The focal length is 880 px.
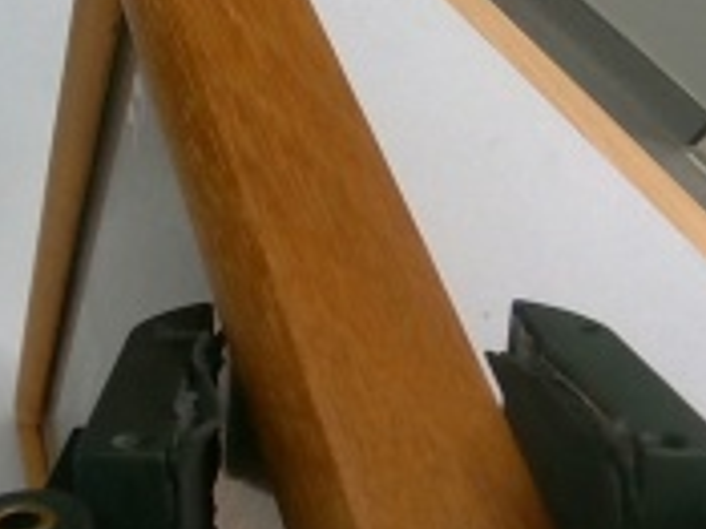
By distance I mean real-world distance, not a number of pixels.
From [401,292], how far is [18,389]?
0.584 ft

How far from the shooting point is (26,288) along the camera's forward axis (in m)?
0.272

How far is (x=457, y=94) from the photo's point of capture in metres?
0.418

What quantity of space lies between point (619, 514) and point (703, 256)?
1.203 ft

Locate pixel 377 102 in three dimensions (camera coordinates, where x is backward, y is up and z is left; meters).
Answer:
(-0.391, 0.070, -0.010)

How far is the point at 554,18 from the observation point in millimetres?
1806

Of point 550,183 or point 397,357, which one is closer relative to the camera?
point 397,357

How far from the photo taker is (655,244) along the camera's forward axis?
40.5cm

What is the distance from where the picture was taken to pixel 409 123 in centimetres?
39.1

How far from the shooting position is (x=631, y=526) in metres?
0.073

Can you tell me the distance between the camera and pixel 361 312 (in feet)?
0.293

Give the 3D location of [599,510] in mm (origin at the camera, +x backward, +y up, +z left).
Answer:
(-76, -21, -21)

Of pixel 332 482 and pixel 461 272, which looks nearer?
pixel 332 482

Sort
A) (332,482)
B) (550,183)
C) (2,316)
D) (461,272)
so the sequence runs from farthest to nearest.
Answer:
(550,183) → (461,272) → (2,316) → (332,482)

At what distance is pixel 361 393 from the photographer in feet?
0.273

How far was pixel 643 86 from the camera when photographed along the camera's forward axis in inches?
69.17

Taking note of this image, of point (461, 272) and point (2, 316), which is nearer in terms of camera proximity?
point (2, 316)

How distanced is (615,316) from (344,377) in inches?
11.82

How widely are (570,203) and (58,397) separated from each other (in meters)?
0.256

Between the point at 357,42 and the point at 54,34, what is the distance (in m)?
0.138

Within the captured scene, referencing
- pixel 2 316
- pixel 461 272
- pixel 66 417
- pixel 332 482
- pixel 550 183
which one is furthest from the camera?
pixel 550 183

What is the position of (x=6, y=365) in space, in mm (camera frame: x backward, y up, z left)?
(-254, -30, 104)
